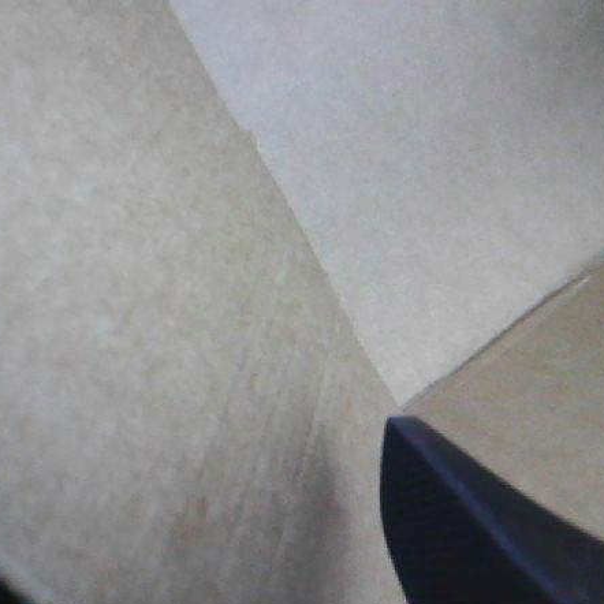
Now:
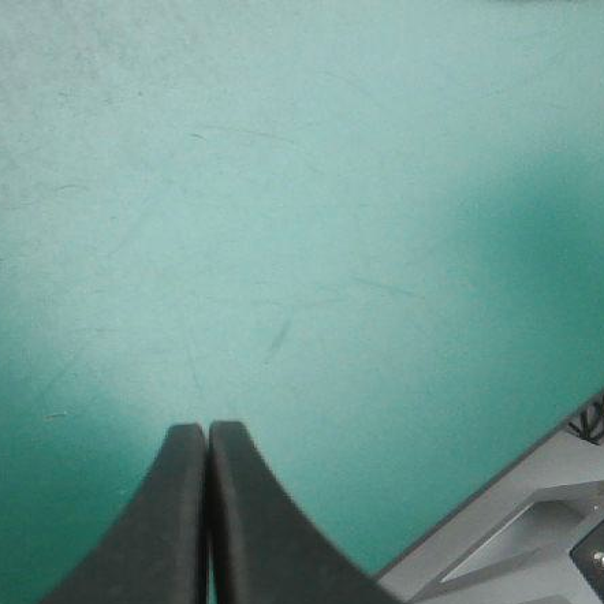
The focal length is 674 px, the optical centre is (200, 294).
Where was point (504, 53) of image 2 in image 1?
out of view
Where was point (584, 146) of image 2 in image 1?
out of view
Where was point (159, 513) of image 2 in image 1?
on the gripper
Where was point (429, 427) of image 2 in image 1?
out of view
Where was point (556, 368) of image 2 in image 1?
out of view
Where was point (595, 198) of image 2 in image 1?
out of view
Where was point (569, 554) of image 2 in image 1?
out of view
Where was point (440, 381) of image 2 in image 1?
out of view
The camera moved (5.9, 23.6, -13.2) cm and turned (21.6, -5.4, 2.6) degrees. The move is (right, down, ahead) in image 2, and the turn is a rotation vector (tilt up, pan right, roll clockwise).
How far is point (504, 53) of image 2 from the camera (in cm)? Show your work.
Same point in image 1: out of view, so can't triangulate
Estimated depth ≈ 33.8 cm
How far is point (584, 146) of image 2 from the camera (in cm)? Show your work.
Same point in image 1: out of view, so can't triangulate
Estimated depth ≈ 33.4 cm
